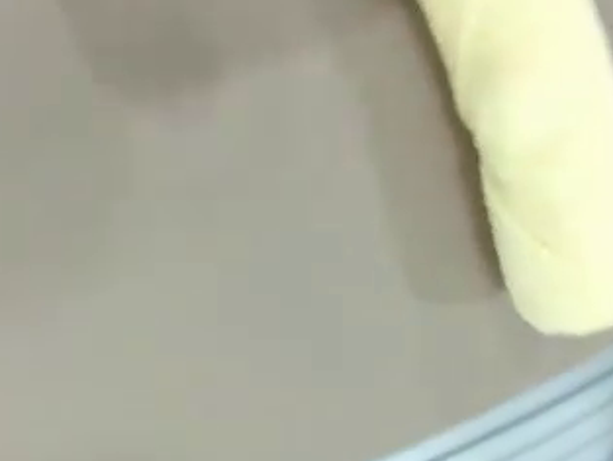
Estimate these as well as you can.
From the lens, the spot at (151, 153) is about 0.317m away.
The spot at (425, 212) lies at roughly 0.361m from the camera.
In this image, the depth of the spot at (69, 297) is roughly 0.313m.
